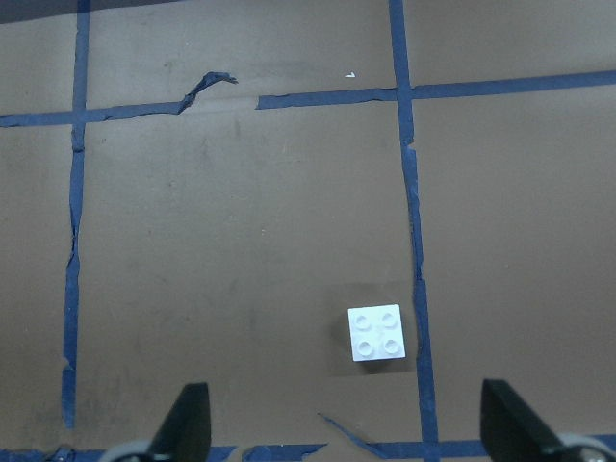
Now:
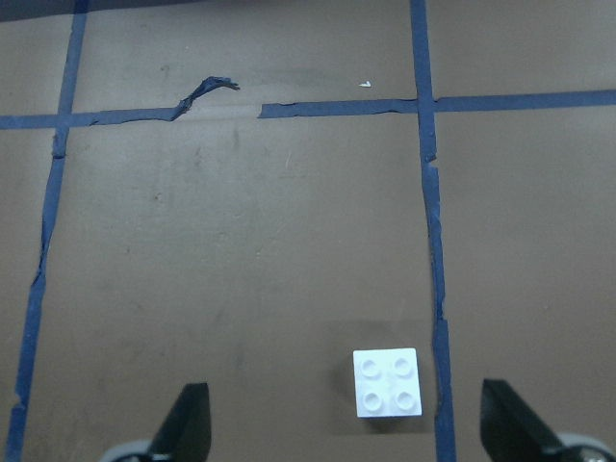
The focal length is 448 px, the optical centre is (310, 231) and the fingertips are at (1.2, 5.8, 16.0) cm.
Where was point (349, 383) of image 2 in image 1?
[345, 335]
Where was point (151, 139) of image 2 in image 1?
[161, 131]
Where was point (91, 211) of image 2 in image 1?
[113, 198]
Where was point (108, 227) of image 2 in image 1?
[129, 212]
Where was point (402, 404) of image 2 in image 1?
[389, 349]
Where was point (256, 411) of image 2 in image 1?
[269, 361]
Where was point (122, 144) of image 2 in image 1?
[135, 137]
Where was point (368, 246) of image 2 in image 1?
[357, 221]
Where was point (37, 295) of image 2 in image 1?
[73, 274]
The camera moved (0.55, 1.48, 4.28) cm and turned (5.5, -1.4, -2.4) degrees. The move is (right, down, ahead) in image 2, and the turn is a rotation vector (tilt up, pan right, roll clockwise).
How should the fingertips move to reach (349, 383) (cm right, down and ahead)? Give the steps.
In image 1: (345, 335)
Lens distortion: small
With the camera's turn undone = (345, 335) rotated by (-5.5, 1.4, 2.4) degrees = (352, 383)
Shift in x = 352 - 349 = 3 px, too small to triangulate
Estimated depth ~ 24.4 cm
Right of the camera = (x - centre x) * depth / focal length = (349 - 310) * 24.4 / 448 = 2.1 cm
Down from the camera = (y - centre y) * depth / focal length = (383 - 231) * 24.4 / 448 = 8.3 cm
From the fingertips = (right, down, depth) - fingertips = (2.1, 8.3, 24.4) - (1.2, 5.8, 16.0) = (0.9, 2.5, 8.4) cm
If I closed now, would that point be between the fingertips? no
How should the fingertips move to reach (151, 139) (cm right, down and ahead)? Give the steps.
In image 1: (161, 131)
Lens distortion: small
With the camera's turn undone = (161, 131) rotated by (-5.5, 1.4, 2.4) degrees = (179, 170)
Shift in y = 170 - 139 = 31 px
Pixels from centre = 170 - 231 = -61 px
Depth = (focal length * move down - pixels from centre * move ahead) / shift = (448 * 1.48 - (-61) * 4.28) / 31 = (663.04 - (-261.08)) / 31 = 924.12 / 31 = 29.8 cm
Right of the camera = (x - centre x) * depth / focal length = (151 - 310) * 29.8 / 448 = -10.6 cm
Down from the camera = (y - centre y) * depth / focal length = (139 - 231) * 29.8 / 448 = -6.1 cm
From the fingertips = (right, down, depth) - fingertips = (-10.6, -6.1, 29.8) - (1.2, 5.8, 16.0) = (-11.8, -11.9, 13.8) cm
If I closed now, would that point be between the fingertips? no
